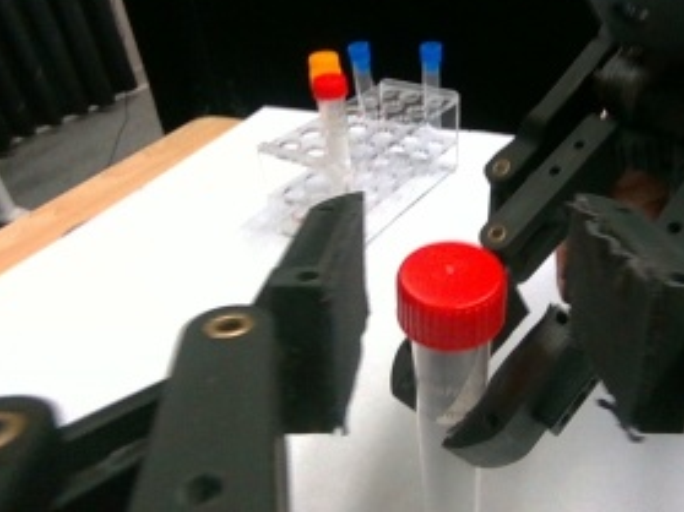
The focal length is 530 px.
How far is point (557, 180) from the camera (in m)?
0.149
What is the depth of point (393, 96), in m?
0.460
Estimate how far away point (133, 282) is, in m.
0.366
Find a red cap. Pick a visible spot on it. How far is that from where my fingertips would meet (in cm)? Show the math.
Where the fingertips would meet: pixel (464, 254), depth ≈ 11.4 cm
Red cap: pixel (449, 273), depth ≈ 10.5 cm
Ahead = object depth - fingertip depth = 10.5 - 11.4 = -0.9 cm
Right of the fingertips ≈ -0.3 cm
Down from the fingertips ≈ 0.3 cm
Straight-line distance = √(ahead² + right² + down²) = √((-0.9)² + (-0.3)² + 0.3²) = 1.0 cm
